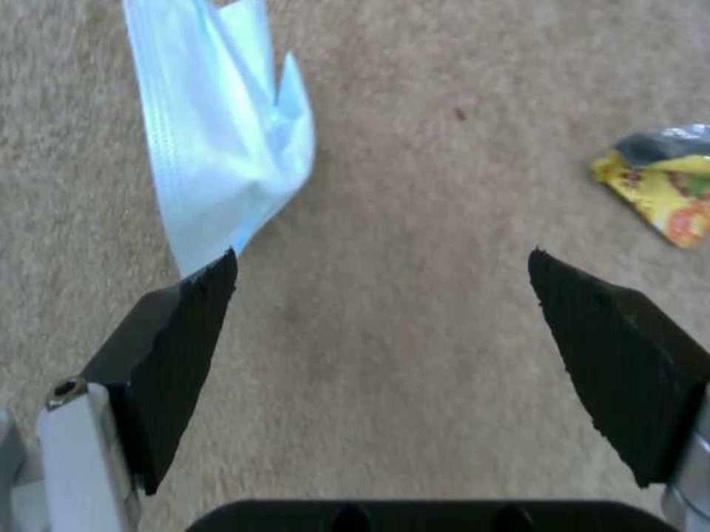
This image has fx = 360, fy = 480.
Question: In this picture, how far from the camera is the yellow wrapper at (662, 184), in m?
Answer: Approx. 0.231 metres.

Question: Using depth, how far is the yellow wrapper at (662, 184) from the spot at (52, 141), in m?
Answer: Approx. 0.364 metres.

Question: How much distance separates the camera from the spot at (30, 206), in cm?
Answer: Approx. 17.6 centimetres.

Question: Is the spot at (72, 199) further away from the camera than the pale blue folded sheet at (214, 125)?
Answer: Yes.

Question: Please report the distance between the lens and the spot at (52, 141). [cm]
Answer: Approx. 18.2 centimetres.

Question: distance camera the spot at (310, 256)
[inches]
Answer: Approx. 7.8 inches.

